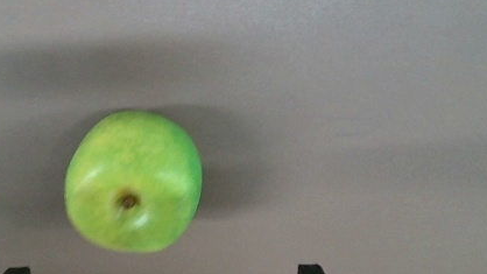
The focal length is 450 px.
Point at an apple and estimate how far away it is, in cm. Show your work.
Location: (132, 181)
Edges: (112, 250), (157, 114)
Size in pixels = √((157 - 112)² + (250 - 114)²) = 143 px
True size ≈ 8.4 cm
Distance = focal length × true size / size in pixels = 450 × 8.4 / 143 = 26.4 cm
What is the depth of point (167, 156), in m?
0.251
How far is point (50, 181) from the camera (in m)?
0.311
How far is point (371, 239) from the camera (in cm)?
31.5
